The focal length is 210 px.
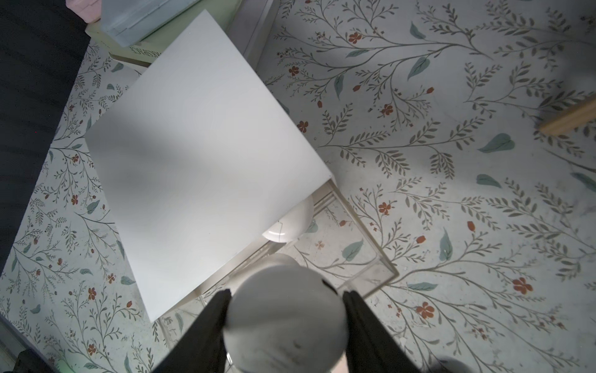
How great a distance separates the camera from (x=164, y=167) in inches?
6.23

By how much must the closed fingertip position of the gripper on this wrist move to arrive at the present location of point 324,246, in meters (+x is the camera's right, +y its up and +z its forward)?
(0.044, -0.023, 0.164)

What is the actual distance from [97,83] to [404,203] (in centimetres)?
58.1

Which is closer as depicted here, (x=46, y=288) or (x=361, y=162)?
(x=361, y=162)

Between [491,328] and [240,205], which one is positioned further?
[491,328]

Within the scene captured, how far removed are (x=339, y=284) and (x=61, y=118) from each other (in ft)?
2.000

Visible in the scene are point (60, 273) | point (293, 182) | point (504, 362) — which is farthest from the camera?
point (60, 273)

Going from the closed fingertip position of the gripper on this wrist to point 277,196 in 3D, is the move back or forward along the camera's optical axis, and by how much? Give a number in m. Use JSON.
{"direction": "forward", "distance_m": 0.037}

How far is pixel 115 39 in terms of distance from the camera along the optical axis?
25.1 centimetres

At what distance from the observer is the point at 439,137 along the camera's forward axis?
242 mm

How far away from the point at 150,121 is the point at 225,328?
0.159 metres

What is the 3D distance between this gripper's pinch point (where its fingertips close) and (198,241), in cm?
7.8

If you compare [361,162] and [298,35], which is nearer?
[361,162]

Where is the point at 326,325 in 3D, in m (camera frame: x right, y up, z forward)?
(0.014, -0.048, 0.076)

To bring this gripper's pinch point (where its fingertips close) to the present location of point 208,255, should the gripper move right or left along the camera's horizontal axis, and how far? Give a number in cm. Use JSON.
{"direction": "left", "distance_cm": 5.4}

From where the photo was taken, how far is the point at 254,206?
13.5cm

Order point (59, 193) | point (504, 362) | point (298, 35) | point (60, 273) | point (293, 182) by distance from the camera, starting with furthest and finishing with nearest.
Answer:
point (59, 193) > point (60, 273) > point (298, 35) > point (504, 362) > point (293, 182)

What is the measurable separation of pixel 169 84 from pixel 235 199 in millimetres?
107

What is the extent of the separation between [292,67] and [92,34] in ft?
1.013

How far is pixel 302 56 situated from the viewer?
30.2 centimetres

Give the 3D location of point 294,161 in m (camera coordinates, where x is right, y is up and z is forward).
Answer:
(0.004, 0.013, 0.131)

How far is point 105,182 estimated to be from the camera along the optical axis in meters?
0.173

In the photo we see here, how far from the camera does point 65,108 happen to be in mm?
432

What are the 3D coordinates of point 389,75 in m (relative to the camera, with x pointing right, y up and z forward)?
(0.128, 0.128, 0.266)

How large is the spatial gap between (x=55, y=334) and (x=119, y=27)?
46.9cm

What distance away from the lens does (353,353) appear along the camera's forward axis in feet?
0.268

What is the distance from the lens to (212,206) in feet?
0.469
